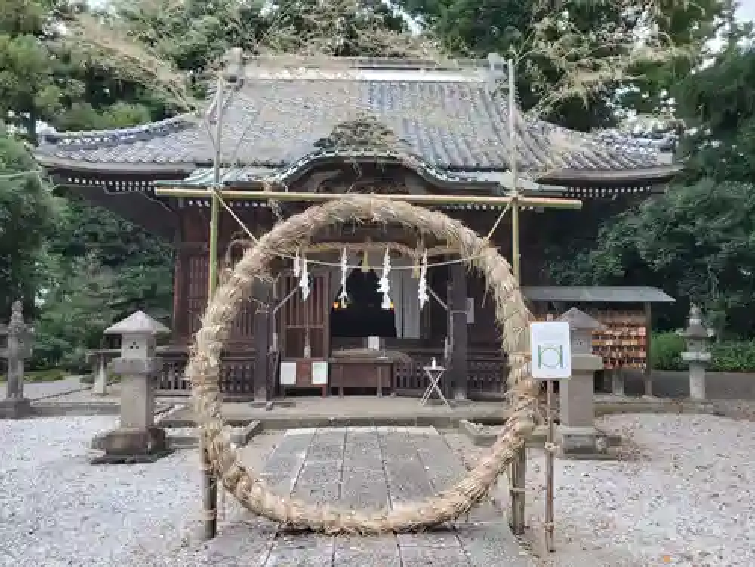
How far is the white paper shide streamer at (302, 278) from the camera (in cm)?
506.8
